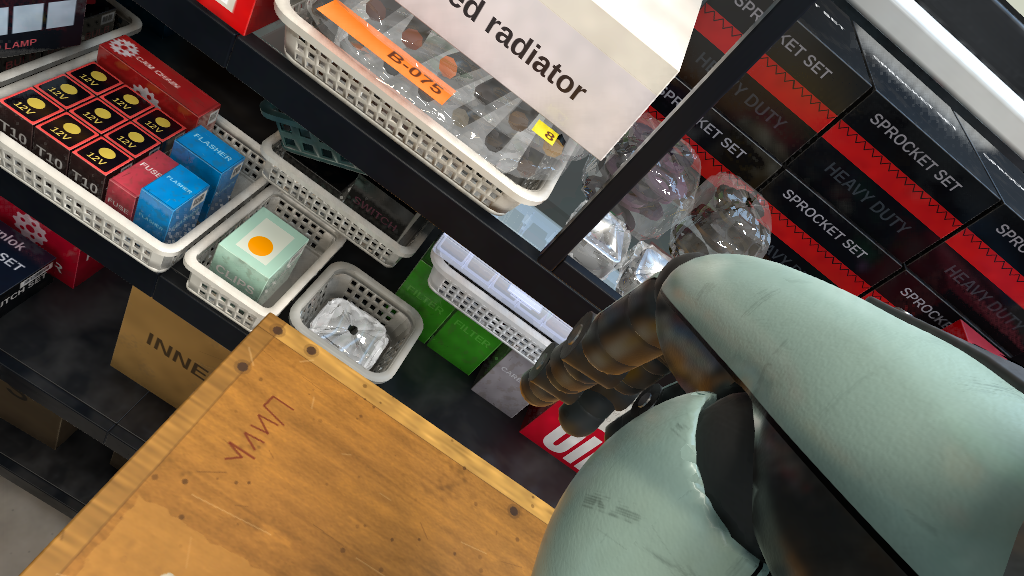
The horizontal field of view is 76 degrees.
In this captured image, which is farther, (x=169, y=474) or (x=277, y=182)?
(x=277, y=182)

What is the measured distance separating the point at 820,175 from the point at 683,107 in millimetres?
228

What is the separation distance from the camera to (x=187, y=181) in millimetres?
482

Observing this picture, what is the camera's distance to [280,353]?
39.0cm

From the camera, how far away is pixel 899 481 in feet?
0.200

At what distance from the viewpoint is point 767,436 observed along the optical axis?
0.255ft

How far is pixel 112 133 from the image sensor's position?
485 millimetres

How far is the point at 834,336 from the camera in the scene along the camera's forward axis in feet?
0.270

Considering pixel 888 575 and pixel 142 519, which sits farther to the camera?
pixel 142 519

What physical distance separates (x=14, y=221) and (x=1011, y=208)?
35.63 inches

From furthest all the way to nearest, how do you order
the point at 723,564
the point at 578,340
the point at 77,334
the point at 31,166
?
the point at 77,334 → the point at 31,166 → the point at 578,340 → the point at 723,564

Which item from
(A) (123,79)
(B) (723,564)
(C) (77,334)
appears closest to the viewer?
(B) (723,564)

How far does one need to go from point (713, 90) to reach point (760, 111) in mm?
194

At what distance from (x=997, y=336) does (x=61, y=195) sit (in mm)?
706

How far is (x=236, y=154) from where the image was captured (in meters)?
0.517

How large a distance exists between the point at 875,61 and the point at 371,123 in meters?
0.387

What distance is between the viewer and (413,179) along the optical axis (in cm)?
37.2

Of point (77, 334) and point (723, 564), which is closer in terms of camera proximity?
point (723, 564)

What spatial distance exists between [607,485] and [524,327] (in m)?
0.406

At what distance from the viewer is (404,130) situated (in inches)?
14.16

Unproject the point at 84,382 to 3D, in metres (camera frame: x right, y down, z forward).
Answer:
(-0.449, 0.099, 0.690)

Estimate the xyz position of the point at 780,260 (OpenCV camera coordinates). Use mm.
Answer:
(213, -22, 523)

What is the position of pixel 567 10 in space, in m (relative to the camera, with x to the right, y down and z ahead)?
(0.026, -0.131, 0.309)
